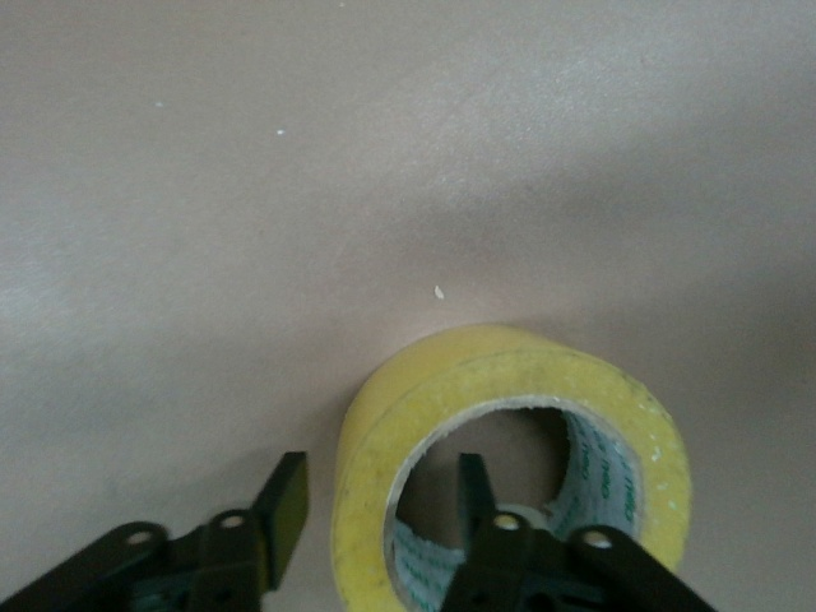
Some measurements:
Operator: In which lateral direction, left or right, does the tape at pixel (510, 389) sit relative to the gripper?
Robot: right
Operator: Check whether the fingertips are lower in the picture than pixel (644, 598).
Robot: no
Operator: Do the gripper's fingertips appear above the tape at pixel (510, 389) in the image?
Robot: no
